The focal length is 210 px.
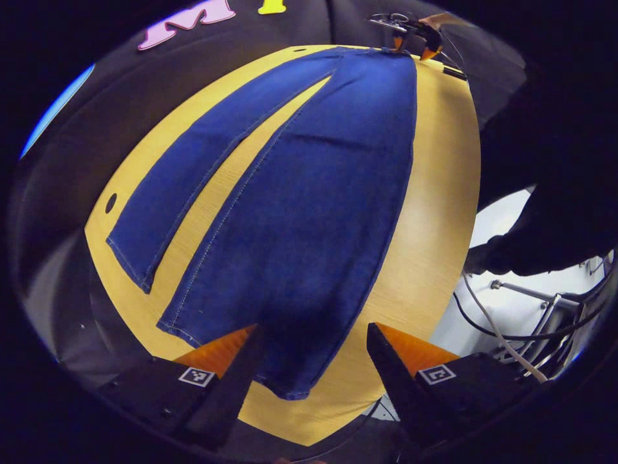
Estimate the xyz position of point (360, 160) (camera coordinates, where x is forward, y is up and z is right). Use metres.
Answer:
(0.214, 0.092, 0.057)

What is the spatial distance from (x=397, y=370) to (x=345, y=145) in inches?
9.75

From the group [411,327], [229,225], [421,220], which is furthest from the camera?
[229,225]

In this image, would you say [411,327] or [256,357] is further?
[411,327]

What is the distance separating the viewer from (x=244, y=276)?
0.613 ft

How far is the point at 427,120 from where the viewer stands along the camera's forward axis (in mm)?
223

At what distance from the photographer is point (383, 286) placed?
0.167 meters

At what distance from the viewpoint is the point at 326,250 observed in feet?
0.604

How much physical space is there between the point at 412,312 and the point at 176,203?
31.6 centimetres

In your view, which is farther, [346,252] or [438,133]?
[438,133]

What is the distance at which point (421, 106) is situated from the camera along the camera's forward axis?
236mm

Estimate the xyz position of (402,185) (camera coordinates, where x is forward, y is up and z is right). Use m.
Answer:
(0.195, 0.056, 0.097)

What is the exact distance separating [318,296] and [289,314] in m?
0.032

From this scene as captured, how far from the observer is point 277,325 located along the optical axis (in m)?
0.166

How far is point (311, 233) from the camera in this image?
0.192 m

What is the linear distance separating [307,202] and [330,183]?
0.034m

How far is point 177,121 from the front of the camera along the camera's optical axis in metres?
0.343

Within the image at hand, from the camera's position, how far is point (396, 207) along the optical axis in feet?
0.617

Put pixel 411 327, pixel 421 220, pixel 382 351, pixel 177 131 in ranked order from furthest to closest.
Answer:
pixel 177 131 → pixel 421 220 → pixel 411 327 → pixel 382 351

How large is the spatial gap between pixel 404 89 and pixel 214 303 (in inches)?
18.28

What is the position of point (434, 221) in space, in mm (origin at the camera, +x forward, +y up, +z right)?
(178, 13, 125)

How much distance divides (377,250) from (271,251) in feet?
0.323

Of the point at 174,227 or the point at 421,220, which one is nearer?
the point at 421,220
